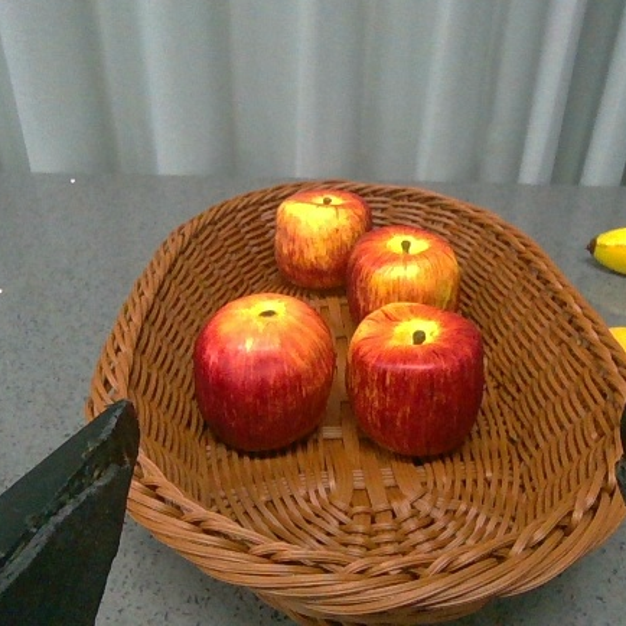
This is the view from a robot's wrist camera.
one of the apples width (real) (inches): 2.4
